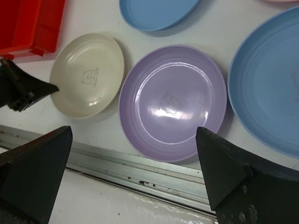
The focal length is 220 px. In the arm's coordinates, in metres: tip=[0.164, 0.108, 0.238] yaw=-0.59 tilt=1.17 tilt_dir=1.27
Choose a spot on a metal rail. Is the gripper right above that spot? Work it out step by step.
Metal rail: pixel (126, 166)
Spot straight below the gripper: (221, 141)
Error right in the picture ≈ -0.184 m
Error up in the picture ≈ -0.044 m
Picture right, in the arm's axes = (cos(yaw), sin(yaw)) = (cos(-0.59), sin(-0.59)) = (0.831, -0.556)
Picture up, in the arm's axes = (-sin(yaw), cos(yaw)) = (0.556, 0.831)
Move = error right · picture right + error up · picture up = -0.184 · (0.831, -0.556) + (-0.044) · (0.556, 0.831) = (-0.177, 0.066) m
Target = tip + move = (0.164, 0.108) + (-0.177, 0.066) = (-0.013, 0.174) m
Distance to move = √((-0.177)² + 0.066²) = 0.189 m
Lined up (within 0.02 m)? 0.189 ≥ 0.02, so no
